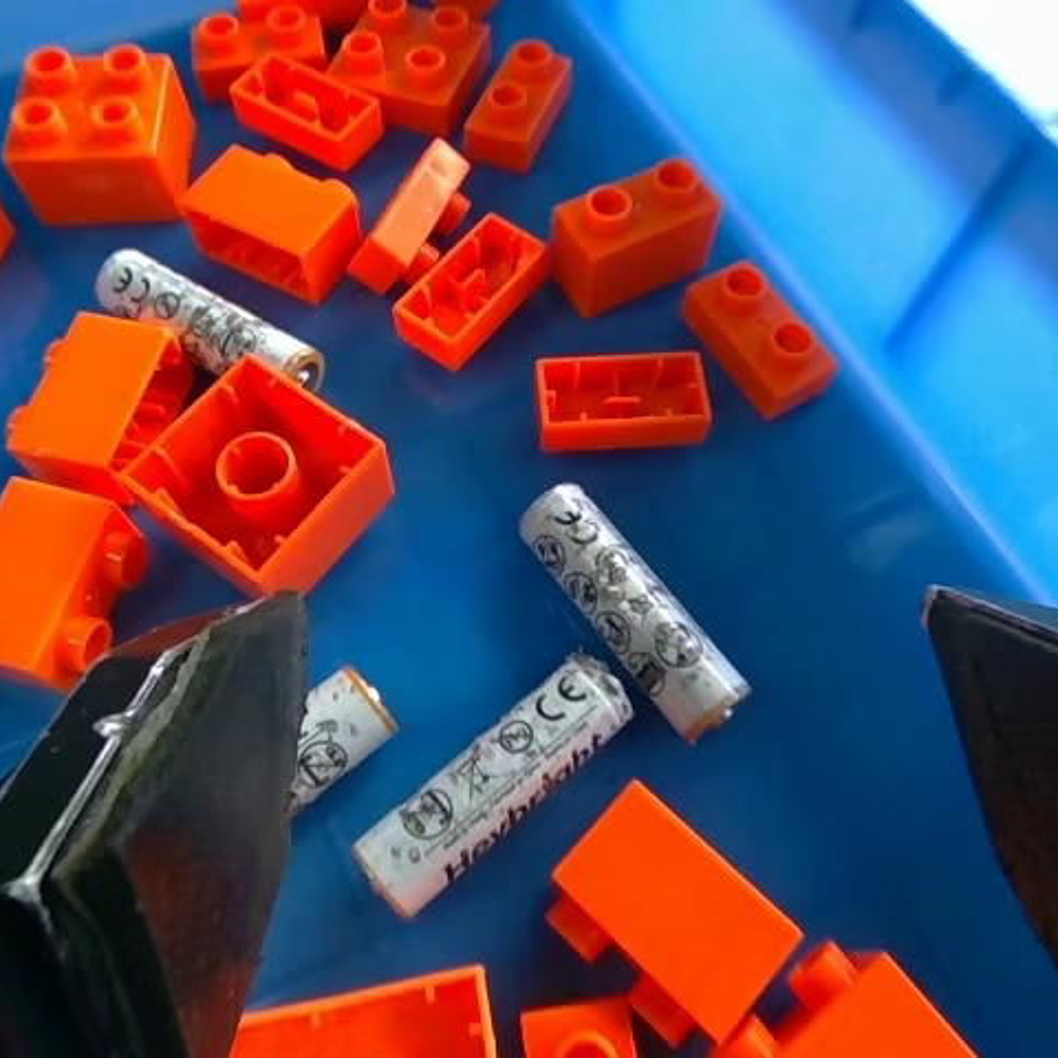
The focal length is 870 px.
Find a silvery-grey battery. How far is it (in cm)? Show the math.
Pixel: (638, 616)
Edge pixels: (538, 501), (723, 720)
Size in the image = √((723 − 538)² + (720 − 501)²) = 287 px
Actual size ≈ 4.6 cm
Depth = focal length × actual size ÷ size in the image = 870 × 4.6 ÷ 287 = 13.9 cm
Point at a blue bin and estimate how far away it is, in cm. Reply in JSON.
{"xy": [1019, 435], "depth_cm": 14.1}
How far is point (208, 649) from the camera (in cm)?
7.6
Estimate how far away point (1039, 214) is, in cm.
12.5
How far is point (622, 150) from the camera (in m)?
0.19
